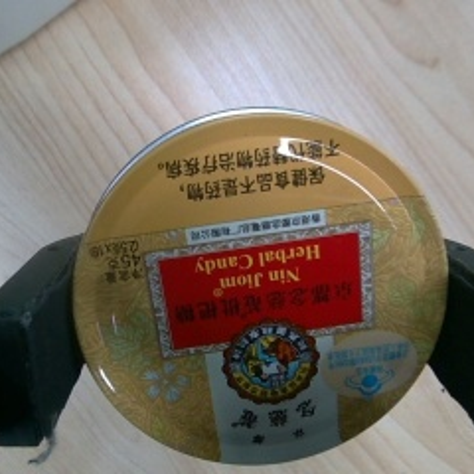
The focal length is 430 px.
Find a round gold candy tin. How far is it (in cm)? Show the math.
Position in the image: (261, 263)
Endpoints: (97, 207), (419, 368)
Span in the image = sqrt((419 - 97)^2 + (368 - 207)^2) = 360 px
Actual span: about 6.6 cm
Distance from the camera = focal length * actual span / span in the image = 430 * 6.6 / 360 = 7.9 cm
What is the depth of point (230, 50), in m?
0.193
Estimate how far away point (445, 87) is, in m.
0.202
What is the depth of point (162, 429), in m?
0.080
